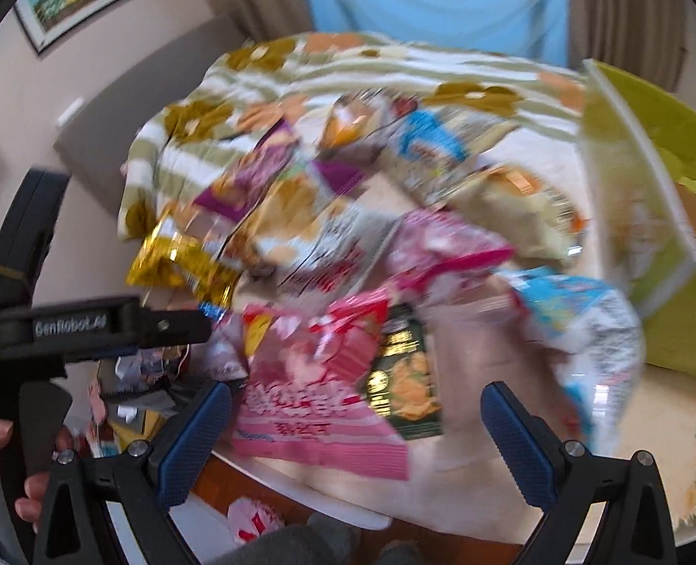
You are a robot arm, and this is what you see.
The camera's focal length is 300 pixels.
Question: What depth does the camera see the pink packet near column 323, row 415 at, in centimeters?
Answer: Its depth is about 15.3 cm.

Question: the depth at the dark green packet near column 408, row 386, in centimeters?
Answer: That's 18.9 cm.

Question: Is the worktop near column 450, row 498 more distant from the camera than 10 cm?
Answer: Yes

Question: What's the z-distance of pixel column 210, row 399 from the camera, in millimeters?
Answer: Around 91 mm.

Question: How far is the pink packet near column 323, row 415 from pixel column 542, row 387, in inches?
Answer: About 5.2 in.

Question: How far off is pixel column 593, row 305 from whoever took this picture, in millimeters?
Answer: Maybe 110 mm.

